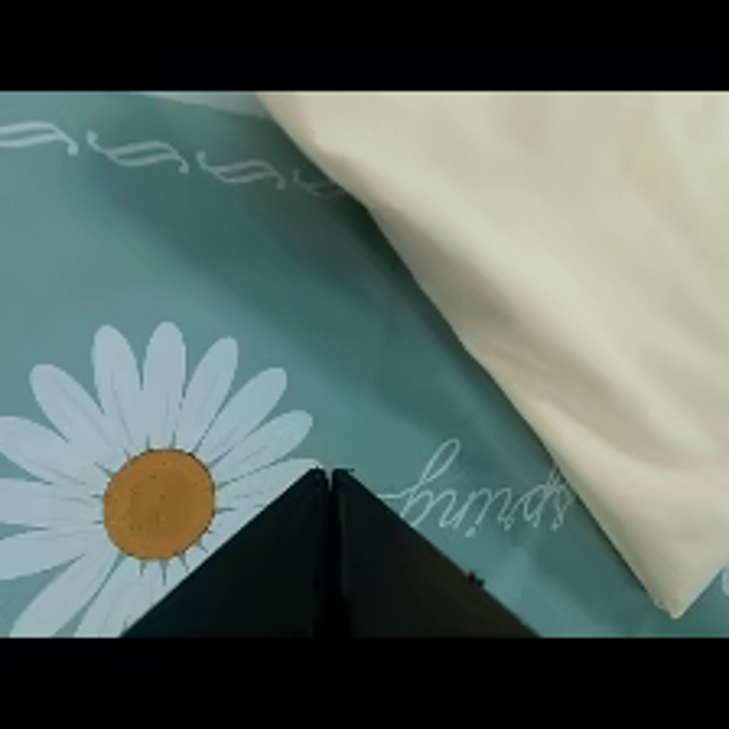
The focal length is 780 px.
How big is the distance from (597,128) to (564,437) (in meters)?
0.133

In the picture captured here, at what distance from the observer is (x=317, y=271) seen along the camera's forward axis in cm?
28.0

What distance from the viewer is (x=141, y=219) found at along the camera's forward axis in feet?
0.812

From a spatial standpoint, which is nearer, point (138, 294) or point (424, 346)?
point (138, 294)

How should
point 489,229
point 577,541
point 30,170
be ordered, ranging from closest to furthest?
point 30,170, point 489,229, point 577,541

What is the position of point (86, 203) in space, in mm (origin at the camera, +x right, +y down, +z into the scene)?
(-77, -53, 239)

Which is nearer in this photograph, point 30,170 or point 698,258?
point 30,170

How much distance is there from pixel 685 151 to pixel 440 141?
0.137 meters

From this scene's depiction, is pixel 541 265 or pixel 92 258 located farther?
pixel 541 265

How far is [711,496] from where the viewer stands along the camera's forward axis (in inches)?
14.31

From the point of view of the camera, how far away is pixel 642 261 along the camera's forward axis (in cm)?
34.4

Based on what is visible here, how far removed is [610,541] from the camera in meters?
0.367

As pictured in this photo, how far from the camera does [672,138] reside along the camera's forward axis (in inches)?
13.89

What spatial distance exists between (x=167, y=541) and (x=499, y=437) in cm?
14.5

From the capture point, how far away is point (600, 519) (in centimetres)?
35.5

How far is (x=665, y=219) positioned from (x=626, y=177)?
0.029 metres

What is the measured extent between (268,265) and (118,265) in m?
0.051

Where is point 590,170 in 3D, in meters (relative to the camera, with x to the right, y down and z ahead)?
(0.106, -0.088, 0.331)

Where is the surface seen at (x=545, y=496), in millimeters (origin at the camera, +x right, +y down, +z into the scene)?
(90, 53, 344)

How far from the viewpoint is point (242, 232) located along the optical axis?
0.265 metres

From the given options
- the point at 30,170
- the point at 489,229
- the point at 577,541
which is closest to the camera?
the point at 30,170

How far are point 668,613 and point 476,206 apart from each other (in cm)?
23.5

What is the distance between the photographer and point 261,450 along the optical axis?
27.4cm
